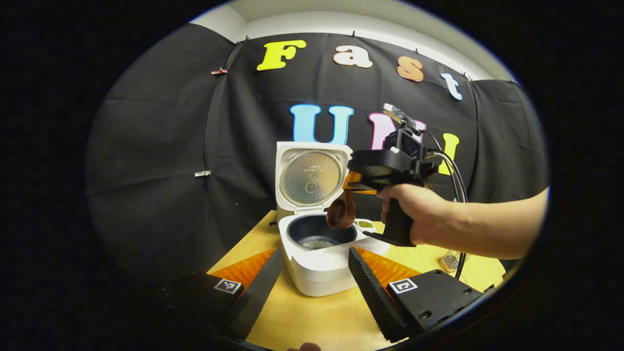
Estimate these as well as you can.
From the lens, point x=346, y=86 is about 678 mm away.
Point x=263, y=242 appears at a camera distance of 551 mm.
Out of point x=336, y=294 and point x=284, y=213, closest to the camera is point x=336, y=294.
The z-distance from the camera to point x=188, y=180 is 635 mm.
